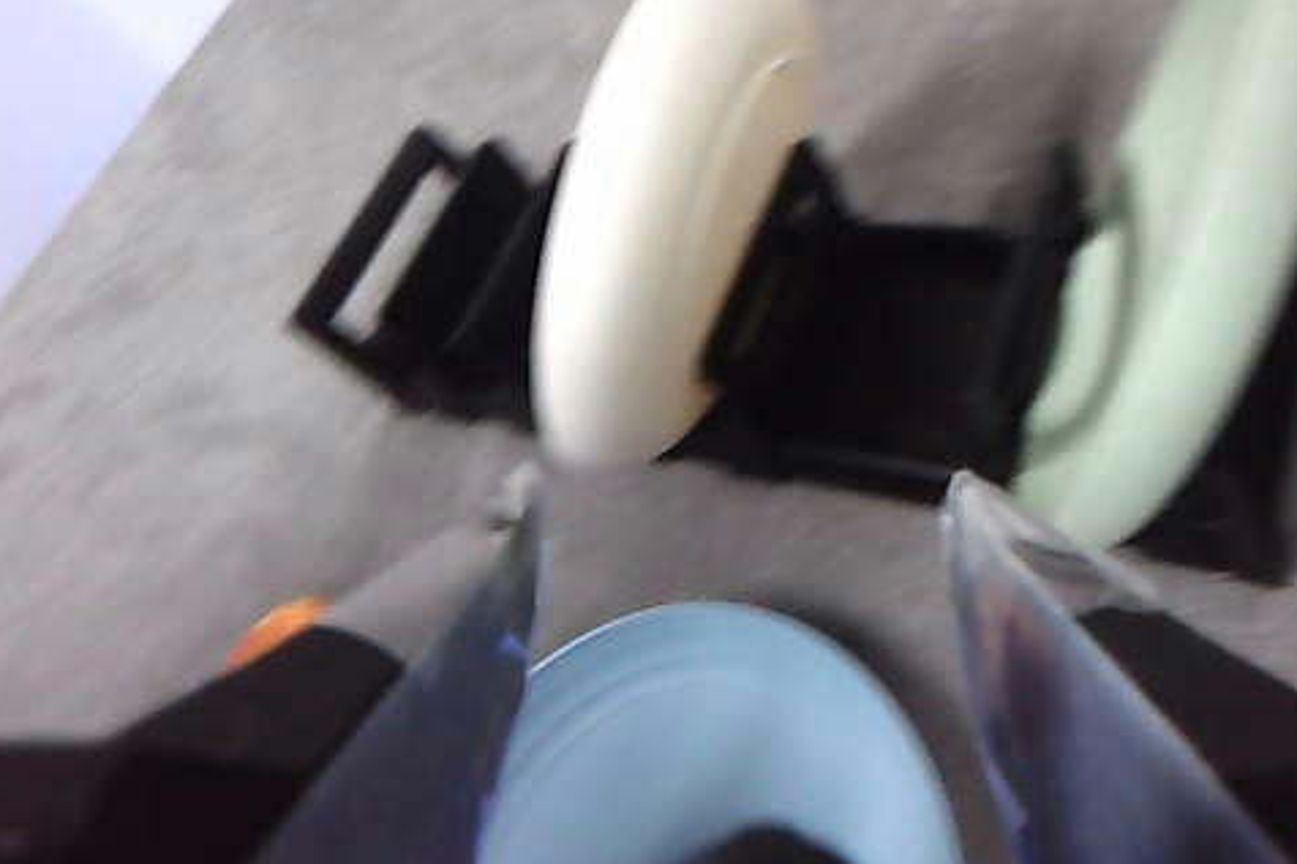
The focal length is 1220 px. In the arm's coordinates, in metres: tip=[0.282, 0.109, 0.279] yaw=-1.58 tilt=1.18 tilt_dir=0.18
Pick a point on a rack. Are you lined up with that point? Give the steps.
Rack: at (865, 336)
Spot straight below the gripper: below the picture
Gap right in the picture ≈ -0.056 m
Gap up in the picture ≈ 0.243 m
Picture right, in the arm's axes = (cos(yaw), sin(yaw)) = (cos(-1.58), sin(-1.58)) = (-0.009, -1.000)
Picture up, in the arm's axes = (-sin(yaw), cos(yaw)) = (1.000, -0.009)
Move = gap right · picture right + gap up · picture up = -0.056 · (-0.009, -1.000) + 0.243 · (1.000, -0.009) = (0.244, 0.054) m
New position = tip + move = (0.282, 0.109) + (0.244, 0.054) = (0.526, 0.163) m
Distance to move = √(0.244² + 0.054²) = 0.250 m
Lined up (within 0.02 m)? 0.250 ≥ 0.02, so no
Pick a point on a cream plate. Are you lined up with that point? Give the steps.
Cream plate: at (674, 224)
Spot straight below the gripper: below the picture
Gap right in the picture ≈ -0.071 m
Gap up in the picture ≈ 0.180 m
Picture right, in the arm's axes = (cos(yaw), sin(yaw)) = (cos(-1.58), sin(-1.58)) = (-0.009, -1.000)
Picture up, in the arm's axes = (-sin(yaw), cos(yaw)) = (1.000, -0.009)
Move = gap right · picture right + gap up · picture up = -0.071 · (-0.009, -1.000) + 0.180 · (1.000, -0.009) = (0.181, 0.069) m
New position = tip + move = (0.282, 0.109) + (0.181, 0.069) = (0.463, 0.178) m
Distance to move = √(0.181² + 0.069²) = 0.194 m
Lined up (within 0.02 m)? 0.194 ≥ 0.02, so no
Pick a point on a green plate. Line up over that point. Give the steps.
Green plate: at (1205, 194)
Spot straight below the gripper: below the picture
Gap right in the picture ≈ 0.063 m
Gap up in the picture ≈ 0.108 m
Picture right, in the arm's axes = (cos(yaw), sin(yaw)) = (cos(-1.58), sin(-1.58)) = (-0.009, -1.000)
Picture up, in the arm's axes = (-sin(yaw), cos(yaw)) = (1.000, -0.009)
Move = gap right · picture right + gap up · picture up = 0.063 · (-0.009, -1.000) + 0.108 · (1.000, -0.009) = (0.107, -0.064) m
New position = tip + move = (0.282, 0.109) + (0.107, -0.064) = (0.389, 0.045) m
Distance to move = √(0.107² + (-0.064)²) = 0.125 m
Already lined up (within 0.02 m)? 0.125 ≥ 0.02, so no
